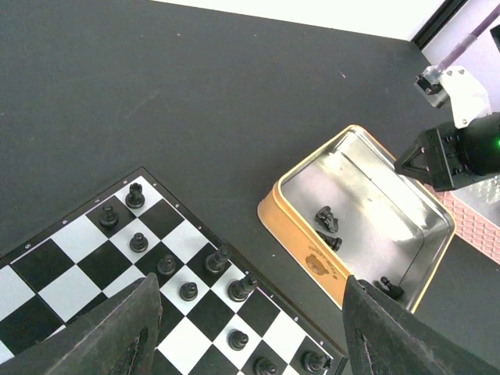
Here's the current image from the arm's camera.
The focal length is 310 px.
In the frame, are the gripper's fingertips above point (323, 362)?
Yes.
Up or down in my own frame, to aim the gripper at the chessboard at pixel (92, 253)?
Down.
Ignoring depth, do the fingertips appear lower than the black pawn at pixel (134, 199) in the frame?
Yes.
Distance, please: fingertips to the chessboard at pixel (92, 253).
About 8.3 inches.
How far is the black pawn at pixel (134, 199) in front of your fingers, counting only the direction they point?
About 7.0 inches.
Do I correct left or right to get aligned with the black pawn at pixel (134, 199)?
Left.
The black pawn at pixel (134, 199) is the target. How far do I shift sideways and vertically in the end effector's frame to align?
4.4 inches left and 2.3 inches down.
